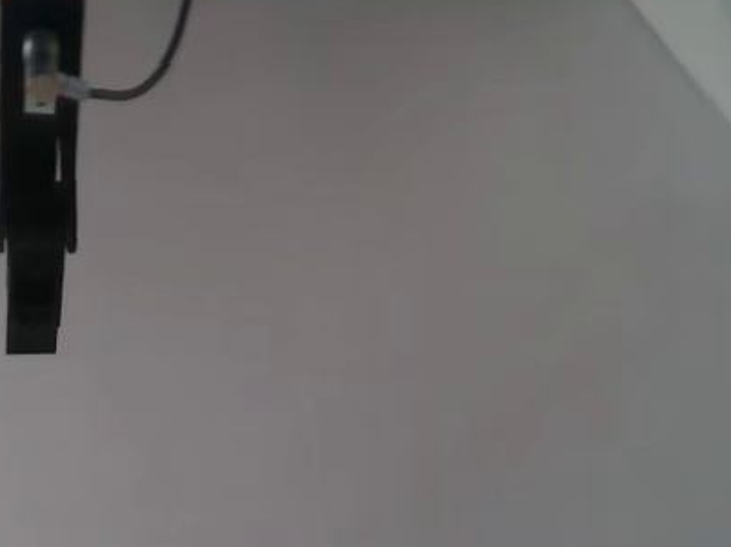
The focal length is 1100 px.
How distant is the spot at (368, 197) from the spot at (159, 295) in inches? Round it. Digits only. 5
What's the z-distance of the spot at (159, 295) from the camera in inches? Round it. Digits only. 22
From where this photo was taken, how far away is the spot at (217, 159) in inches? Round it. Digits only. 23
Looking at this photo, what's the depth of the spot at (280, 351) in inches? Round it. Digits only. 22
The spot at (280, 351) from the spot at (217, 159), distance in inches? Round it. Digits only. 5
Along the viewing direction, how far away is the spot at (453, 313) in inches? Round it. Digits only. 21
